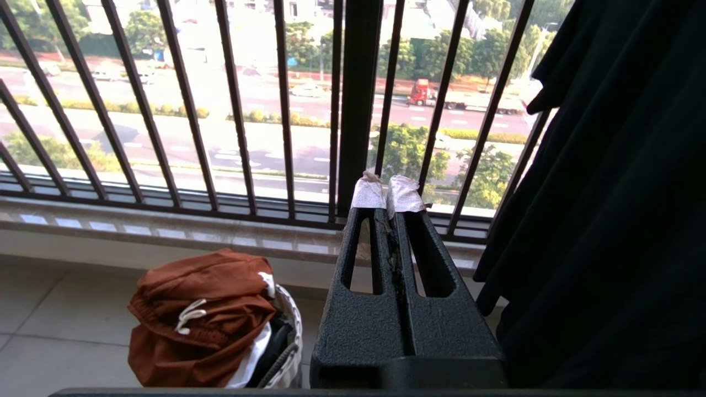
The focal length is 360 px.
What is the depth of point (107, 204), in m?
1.167
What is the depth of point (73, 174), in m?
1.164
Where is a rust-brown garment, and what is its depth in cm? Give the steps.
Location: (192, 360)
Edge pixels: (137, 318), (271, 318)
Span in pixels = 271 - 137 = 134 px
Physical span ≈ 27.1 cm
Distance from the camera = focal length * physical span / span in pixels = 360 * 27.1 / 134 = 72.8 cm
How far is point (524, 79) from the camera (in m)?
0.830
